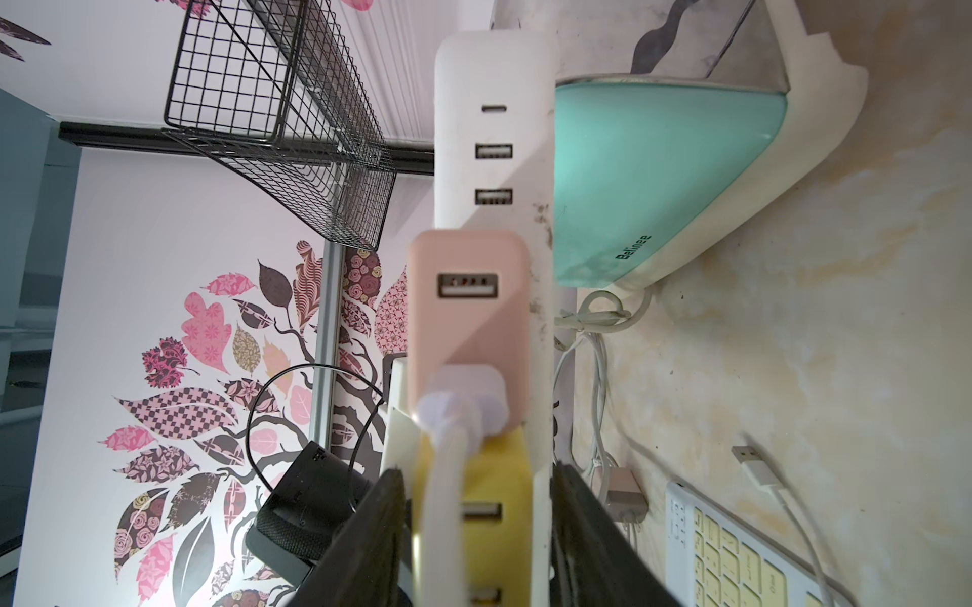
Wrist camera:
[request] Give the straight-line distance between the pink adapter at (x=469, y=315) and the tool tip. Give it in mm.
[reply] Approx. 53 millimetres
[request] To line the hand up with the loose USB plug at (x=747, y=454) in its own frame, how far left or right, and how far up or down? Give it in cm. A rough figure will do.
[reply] Right: 18 centimetres, down: 11 centimetres
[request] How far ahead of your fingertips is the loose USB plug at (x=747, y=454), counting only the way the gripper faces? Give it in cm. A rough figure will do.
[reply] Approx. 10 centimetres
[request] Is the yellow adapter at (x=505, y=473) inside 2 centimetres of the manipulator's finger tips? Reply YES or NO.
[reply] NO
